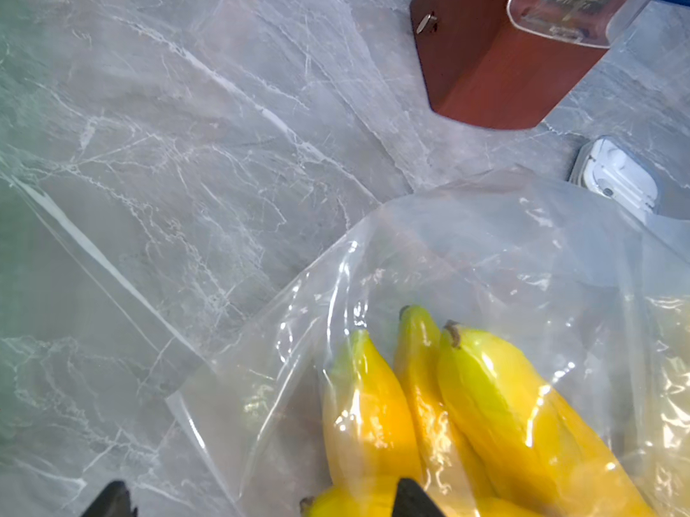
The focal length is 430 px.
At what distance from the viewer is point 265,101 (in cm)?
25.5

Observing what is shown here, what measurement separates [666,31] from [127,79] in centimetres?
53.5

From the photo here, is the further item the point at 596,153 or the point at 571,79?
the point at 596,153

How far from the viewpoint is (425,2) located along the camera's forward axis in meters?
0.33

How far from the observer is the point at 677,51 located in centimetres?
49.7

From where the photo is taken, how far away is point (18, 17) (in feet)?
0.67

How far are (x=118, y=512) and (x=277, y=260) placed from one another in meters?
0.15

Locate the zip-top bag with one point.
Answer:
[494,254]

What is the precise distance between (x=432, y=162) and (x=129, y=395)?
0.742 ft

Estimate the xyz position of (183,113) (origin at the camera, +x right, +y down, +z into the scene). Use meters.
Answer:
(-0.092, -0.077, 0.228)

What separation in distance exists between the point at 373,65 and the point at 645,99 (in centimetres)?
27.4

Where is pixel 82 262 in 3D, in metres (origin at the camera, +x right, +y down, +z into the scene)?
(-0.122, 0.001, 0.179)

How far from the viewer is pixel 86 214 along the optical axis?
7.35 inches

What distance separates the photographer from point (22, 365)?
0.16 m

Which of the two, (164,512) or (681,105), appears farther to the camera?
(681,105)

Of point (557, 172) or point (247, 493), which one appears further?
point (557, 172)

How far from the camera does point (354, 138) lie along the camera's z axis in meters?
0.28

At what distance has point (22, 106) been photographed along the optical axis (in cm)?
18.9
